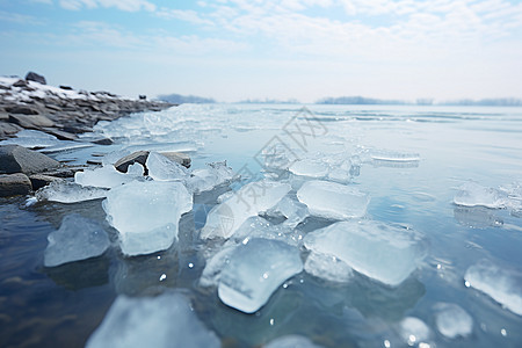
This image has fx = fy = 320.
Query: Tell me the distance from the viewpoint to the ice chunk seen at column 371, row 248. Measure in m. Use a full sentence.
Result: The ice chunk seen at column 371, row 248 lies at roughly 0.59 m from the camera.
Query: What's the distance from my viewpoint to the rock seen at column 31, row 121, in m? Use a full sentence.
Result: As far as I can tell, the rock seen at column 31, row 121 is 2.05 m from the camera.
